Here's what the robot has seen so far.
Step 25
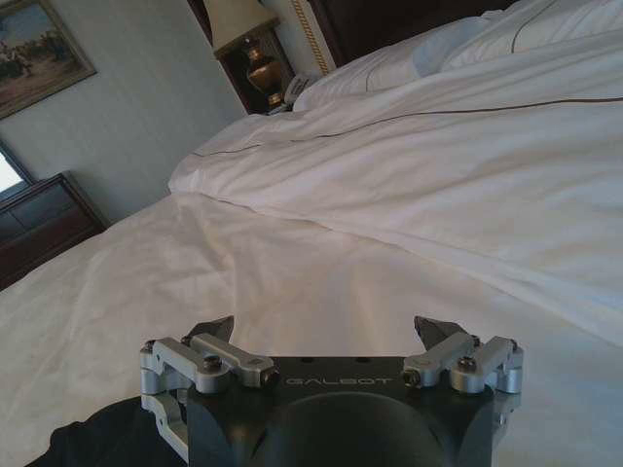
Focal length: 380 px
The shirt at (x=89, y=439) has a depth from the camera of 379 millimetres.
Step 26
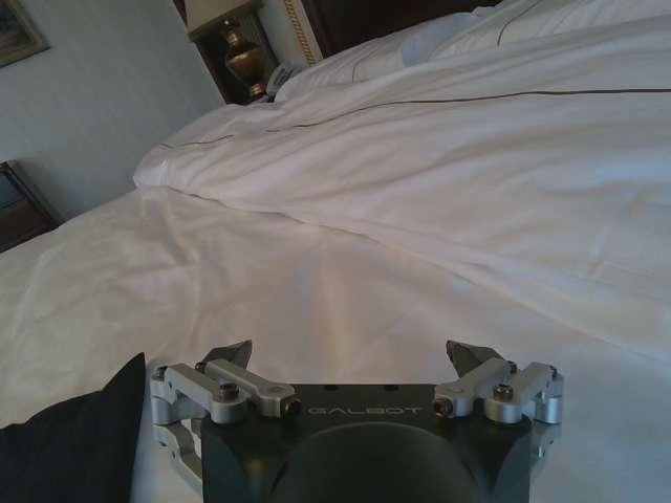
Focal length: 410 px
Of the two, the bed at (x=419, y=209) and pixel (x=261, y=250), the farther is pixel (x=261, y=250).
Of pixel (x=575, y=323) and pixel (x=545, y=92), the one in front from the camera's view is pixel (x=575, y=323).
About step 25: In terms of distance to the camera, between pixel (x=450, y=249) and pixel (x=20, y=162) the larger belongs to pixel (x=20, y=162).
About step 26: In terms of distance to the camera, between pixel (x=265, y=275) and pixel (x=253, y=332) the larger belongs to pixel (x=265, y=275).
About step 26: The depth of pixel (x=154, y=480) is 284 millimetres.
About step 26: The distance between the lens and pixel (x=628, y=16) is 637 millimetres.
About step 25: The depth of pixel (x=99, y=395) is 459 millimetres.
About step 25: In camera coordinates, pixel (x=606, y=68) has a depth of 359 millimetres.
